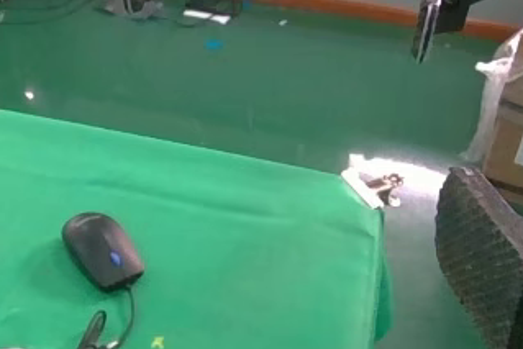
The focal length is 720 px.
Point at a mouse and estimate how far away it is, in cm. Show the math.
Position in the image: (102, 246)
Endpoints: (77, 268), (128, 235)
Span in the image = sqrt((128 - 77)**2 + (268 - 235)**2) = 61 px
Physical span ~ 6.3 cm
Distance from the camera = focal length * physical span / span in the image = 720 * 6.3 / 61 = 74.4 cm
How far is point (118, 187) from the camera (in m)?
0.85
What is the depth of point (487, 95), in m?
2.06
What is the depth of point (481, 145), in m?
2.11
